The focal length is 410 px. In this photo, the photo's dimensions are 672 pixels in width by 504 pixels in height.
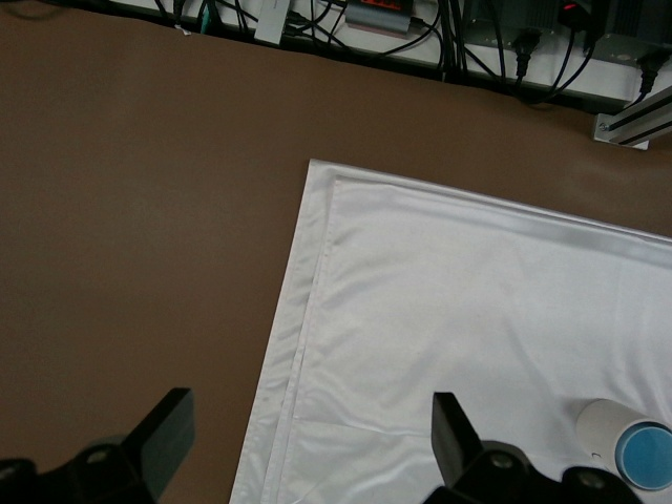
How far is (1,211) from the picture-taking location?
0.587 m

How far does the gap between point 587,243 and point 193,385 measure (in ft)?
1.994

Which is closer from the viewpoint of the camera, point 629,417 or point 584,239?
point 629,417

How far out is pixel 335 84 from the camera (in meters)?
0.597

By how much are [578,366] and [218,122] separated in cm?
63.4

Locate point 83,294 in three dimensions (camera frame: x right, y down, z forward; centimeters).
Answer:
(-37.1, 5.5, 58.6)

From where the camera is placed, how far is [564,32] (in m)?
0.596

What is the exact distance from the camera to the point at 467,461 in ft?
0.368

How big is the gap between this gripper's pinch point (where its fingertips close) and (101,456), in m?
0.080

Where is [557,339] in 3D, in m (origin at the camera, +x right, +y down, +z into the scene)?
(0.316, 0.121, 0.588)

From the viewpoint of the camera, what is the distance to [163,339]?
1.919 feet

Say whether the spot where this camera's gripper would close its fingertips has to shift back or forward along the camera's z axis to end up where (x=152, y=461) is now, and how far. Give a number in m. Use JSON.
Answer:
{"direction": "back", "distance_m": 0.046}

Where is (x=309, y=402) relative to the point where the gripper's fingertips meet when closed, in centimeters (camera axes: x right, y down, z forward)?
(-3.3, 14.7, 41.7)

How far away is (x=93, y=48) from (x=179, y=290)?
37.9cm

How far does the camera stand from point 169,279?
58.8 centimetres

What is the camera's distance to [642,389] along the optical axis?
58.6 cm

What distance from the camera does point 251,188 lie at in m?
0.592

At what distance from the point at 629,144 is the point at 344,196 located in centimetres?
42.3

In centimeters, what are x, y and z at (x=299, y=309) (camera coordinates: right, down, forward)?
(-5.7, 7.6, 58.5)

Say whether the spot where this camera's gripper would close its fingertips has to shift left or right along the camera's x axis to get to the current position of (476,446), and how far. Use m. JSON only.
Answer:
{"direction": "right", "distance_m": 0.049}

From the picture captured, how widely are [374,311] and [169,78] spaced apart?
17.91 inches

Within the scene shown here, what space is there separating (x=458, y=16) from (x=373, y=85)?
0.484ft

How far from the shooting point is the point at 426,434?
0.581 m

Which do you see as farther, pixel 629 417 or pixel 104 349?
pixel 104 349
